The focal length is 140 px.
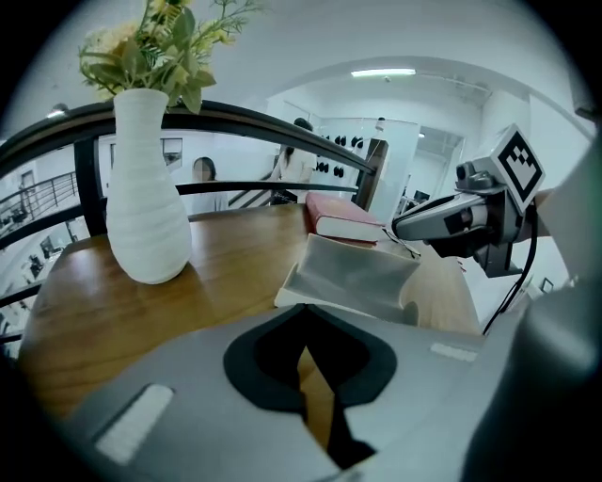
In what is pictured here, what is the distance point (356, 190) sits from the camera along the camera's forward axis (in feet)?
3.482

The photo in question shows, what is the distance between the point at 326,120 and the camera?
324.3 centimetres

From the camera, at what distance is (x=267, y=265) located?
207 mm

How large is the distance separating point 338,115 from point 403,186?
2.510 metres

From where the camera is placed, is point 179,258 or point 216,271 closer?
point 179,258

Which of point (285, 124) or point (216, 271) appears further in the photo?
point (285, 124)

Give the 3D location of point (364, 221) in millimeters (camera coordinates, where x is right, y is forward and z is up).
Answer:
(142, 315, 39)

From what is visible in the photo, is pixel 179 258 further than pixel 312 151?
No

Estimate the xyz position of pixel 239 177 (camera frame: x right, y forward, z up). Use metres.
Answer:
(-1.058, 2.127, 1.010)

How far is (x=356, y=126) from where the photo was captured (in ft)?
9.220

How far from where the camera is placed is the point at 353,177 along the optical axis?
320.6 centimetres

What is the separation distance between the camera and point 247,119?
0.324 metres

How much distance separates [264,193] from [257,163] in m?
0.564

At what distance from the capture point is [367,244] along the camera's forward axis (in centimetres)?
33.5

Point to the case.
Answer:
[352, 274]

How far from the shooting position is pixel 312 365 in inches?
3.90

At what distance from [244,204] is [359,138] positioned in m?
3.033

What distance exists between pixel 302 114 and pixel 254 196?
2739mm
